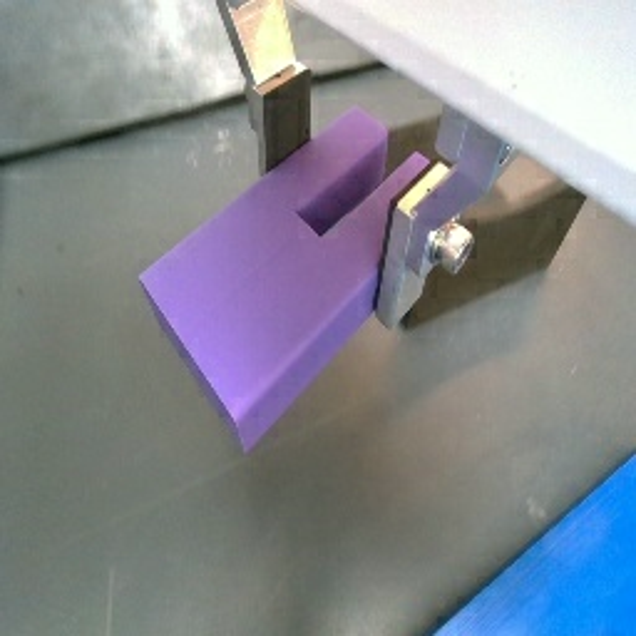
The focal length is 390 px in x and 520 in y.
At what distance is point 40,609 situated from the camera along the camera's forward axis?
0.172 meters

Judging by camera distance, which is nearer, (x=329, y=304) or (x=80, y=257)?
(x=329, y=304)

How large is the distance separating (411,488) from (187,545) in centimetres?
11.3

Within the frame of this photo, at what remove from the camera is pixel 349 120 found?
174 mm

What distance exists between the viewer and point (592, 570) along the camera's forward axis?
0.454 feet

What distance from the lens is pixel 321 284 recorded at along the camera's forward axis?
0.134m

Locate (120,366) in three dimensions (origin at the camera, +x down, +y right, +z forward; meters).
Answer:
(0.020, -0.113, 0.230)

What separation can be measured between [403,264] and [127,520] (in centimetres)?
16.2

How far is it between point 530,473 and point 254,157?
26.0cm

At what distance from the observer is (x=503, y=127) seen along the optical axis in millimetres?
64

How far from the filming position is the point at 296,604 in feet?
0.575

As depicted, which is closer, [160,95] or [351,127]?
[351,127]

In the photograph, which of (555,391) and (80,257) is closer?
(555,391)

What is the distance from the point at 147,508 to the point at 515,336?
0.227 meters

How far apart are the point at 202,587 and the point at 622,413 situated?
24.0 centimetres

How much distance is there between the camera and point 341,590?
179mm

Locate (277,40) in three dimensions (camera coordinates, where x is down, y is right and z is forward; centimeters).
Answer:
(-7.8, -1.2, 14.4)

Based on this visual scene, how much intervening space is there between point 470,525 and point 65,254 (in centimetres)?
28.6

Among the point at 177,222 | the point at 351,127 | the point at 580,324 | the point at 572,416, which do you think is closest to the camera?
the point at 351,127

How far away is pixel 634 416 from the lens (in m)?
0.222

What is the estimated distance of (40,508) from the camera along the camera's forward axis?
0.630 feet

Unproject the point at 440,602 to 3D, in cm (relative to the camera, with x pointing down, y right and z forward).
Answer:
(9.7, 6.0, 17.7)

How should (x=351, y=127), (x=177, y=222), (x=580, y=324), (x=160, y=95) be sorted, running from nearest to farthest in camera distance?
(x=351, y=127) → (x=580, y=324) → (x=177, y=222) → (x=160, y=95)
